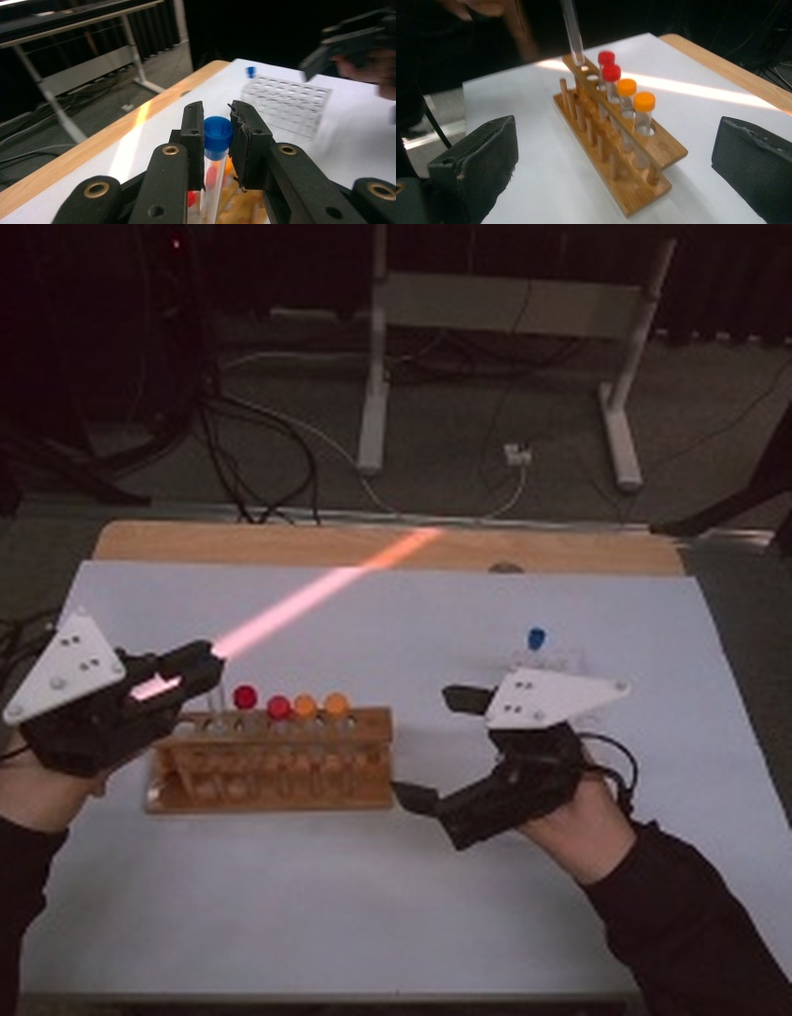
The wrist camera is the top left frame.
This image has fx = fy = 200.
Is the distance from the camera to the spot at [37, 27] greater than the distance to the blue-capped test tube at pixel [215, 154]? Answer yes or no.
Yes.
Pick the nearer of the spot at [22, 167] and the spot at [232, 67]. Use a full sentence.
Of the spot at [22, 167] and the spot at [232, 67], the lower depth value goes to the spot at [232, 67].
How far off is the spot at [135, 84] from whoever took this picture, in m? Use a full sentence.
From where the picture was taken, the spot at [135, 84] is about 2.0 m away.
